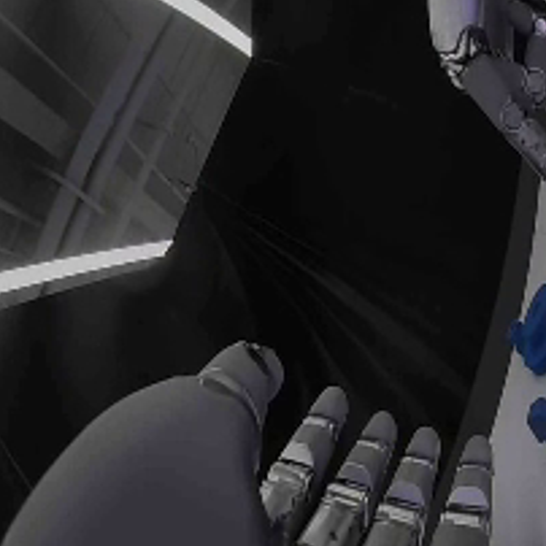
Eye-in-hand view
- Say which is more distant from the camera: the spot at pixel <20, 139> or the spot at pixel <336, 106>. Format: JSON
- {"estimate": "spot at pixel <20, 139>"}
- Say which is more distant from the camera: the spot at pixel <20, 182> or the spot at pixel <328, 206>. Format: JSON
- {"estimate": "spot at pixel <20, 182>"}
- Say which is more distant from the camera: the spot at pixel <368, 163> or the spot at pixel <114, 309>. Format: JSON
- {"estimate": "spot at pixel <368, 163>"}
